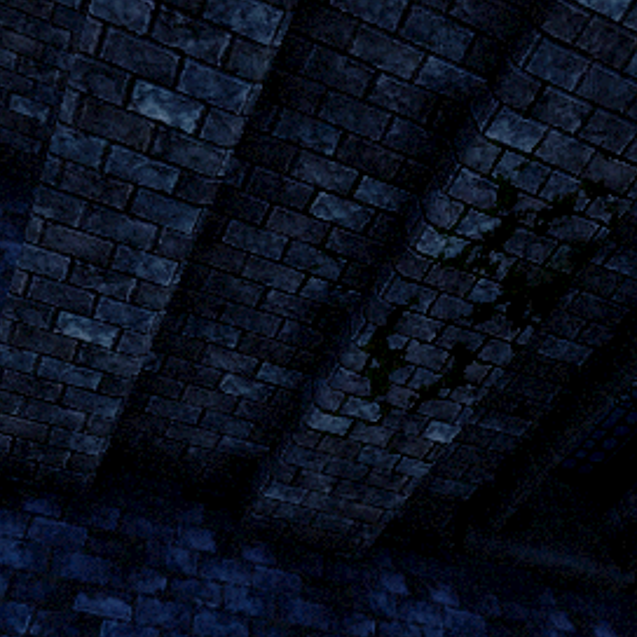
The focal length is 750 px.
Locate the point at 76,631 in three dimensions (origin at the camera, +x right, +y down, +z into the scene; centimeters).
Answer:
(-139, 178, 466)

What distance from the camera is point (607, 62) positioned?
11.0 ft

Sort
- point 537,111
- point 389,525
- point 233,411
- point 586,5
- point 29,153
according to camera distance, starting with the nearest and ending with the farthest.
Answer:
point 586,5 → point 537,111 → point 233,411 → point 389,525 → point 29,153

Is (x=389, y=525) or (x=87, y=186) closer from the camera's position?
(x=87, y=186)

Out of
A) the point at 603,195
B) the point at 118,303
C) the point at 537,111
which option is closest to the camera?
the point at 537,111

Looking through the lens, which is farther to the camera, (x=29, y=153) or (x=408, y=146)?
(x=29, y=153)

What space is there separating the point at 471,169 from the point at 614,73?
2.67ft

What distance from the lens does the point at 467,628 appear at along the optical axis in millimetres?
5819

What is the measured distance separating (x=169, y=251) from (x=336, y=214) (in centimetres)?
95

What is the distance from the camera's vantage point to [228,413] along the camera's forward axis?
5234 mm

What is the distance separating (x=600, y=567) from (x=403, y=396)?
2.54m

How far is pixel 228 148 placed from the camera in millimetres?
3644

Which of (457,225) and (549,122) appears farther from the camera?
(457,225)

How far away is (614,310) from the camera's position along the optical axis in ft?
15.5

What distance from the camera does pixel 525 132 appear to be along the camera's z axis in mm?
3598

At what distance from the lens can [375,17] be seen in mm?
3497

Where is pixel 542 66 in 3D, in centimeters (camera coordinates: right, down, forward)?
(106, -119, 338)

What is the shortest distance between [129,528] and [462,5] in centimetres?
392

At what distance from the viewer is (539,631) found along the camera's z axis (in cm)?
609

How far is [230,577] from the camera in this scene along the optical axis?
17.4ft

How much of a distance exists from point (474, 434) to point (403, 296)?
164 centimetres

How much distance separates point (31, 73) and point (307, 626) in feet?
16.9

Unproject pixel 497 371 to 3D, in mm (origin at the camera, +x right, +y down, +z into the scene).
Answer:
(1110, 300, 4640)
